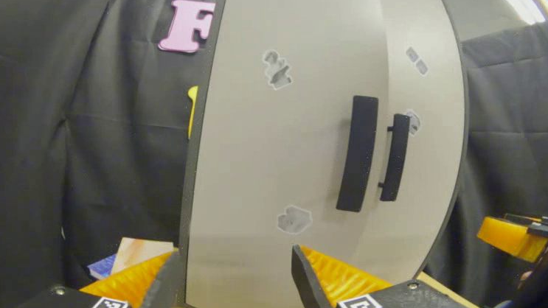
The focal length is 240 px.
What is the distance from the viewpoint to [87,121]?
0.694m

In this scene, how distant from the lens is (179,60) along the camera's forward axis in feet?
2.741

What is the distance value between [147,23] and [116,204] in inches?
35.64

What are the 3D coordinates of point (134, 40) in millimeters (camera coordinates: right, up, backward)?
(-579, 550, -767)

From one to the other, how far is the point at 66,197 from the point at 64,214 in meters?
0.096

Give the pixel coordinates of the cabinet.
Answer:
(318,147)

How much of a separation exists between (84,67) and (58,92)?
0.611ft

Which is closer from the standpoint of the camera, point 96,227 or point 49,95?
point 49,95

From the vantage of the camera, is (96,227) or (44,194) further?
(96,227)

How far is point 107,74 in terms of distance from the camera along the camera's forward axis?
0.724 meters

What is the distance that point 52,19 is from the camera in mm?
416

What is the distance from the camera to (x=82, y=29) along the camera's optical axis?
61.5cm

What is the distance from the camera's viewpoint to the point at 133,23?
2.508 feet

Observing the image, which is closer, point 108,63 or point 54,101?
point 54,101

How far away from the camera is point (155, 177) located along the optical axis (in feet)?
2.587

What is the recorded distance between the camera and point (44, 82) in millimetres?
491

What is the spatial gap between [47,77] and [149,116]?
0.456 metres

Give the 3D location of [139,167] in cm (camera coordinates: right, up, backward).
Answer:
(-49.0, -6.7, -76.8)
